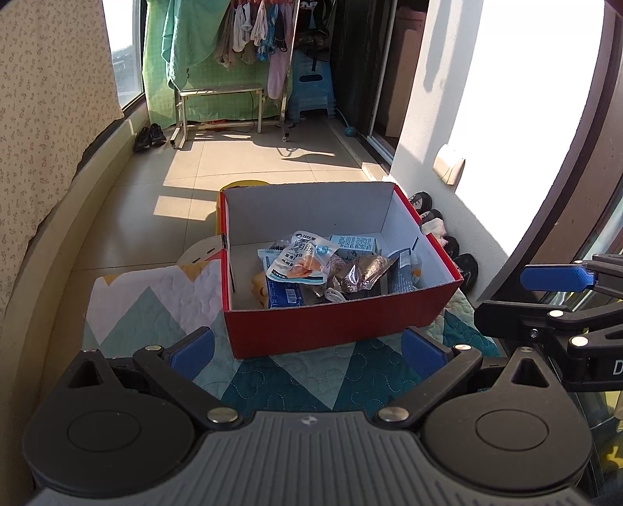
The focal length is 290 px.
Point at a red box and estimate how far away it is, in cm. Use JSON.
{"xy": [256, 215], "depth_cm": 43.8}
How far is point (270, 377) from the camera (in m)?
0.33
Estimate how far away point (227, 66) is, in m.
1.39
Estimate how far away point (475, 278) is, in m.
0.79
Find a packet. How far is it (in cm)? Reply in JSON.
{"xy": [303, 260], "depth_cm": 36.9}
